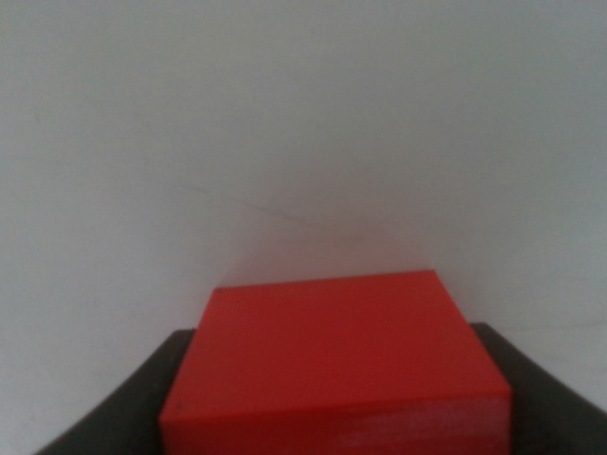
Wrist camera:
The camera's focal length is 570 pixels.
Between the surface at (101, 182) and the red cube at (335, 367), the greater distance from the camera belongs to the surface at (101, 182).
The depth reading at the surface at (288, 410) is 8.3 centimeters.
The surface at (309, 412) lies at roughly 8.3 centimeters from the camera.
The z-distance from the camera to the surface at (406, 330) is 10.4 centimeters.
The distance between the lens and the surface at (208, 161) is 12.1 centimeters.
